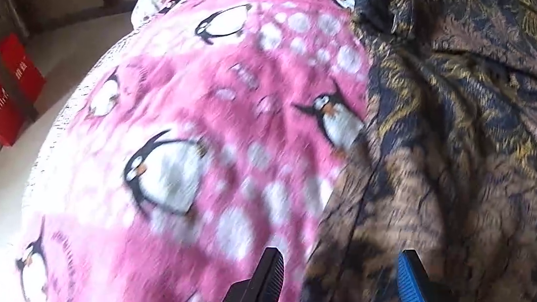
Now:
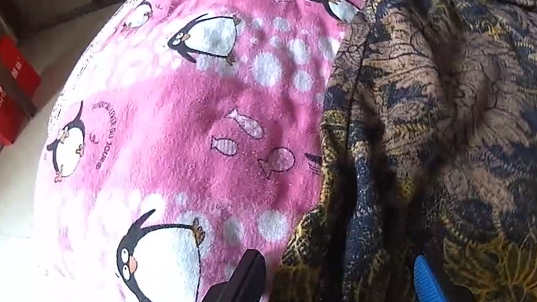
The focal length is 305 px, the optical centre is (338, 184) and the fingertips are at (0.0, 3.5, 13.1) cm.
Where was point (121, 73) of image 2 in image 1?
[78, 197]
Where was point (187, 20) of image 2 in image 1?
[148, 133]
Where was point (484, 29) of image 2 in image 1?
[512, 150]
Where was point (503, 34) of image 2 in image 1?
[533, 156]
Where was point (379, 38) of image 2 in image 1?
[380, 193]
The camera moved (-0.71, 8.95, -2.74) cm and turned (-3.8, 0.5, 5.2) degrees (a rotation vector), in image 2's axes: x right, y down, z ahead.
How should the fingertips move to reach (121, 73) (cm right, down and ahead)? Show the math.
In image 1: (78, 197)
Lens distortion: too large to triangulate
Estimated depth ≈ 15.9 cm
Right of the camera ≈ -14.8 cm
Down from the camera ≈ -7.6 cm
Offset = (right, down, depth) - fingertips = (-14.8, -7.6, 15.9) - (0.0, 3.5, 13.1) = (-14.8, -11.1, 2.8) cm
Would closing now pinch that exact spot? no
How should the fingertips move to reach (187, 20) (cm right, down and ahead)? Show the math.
In image 1: (148, 133)
Lens distortion: too large to triangulate
Estimated depth ≈ 17.9 cm
Right of the camera ≈ -11.0 cm
Down from the camera ≈ -12.0 cm
Offset = (right, down, depth) - fingertips = (-11.0, -12.0, 17.9) - (0.0, 3.5, 13.1) = (-11.0, -15.5, 4.8) cm
Would closing now pinch that exact spot? no
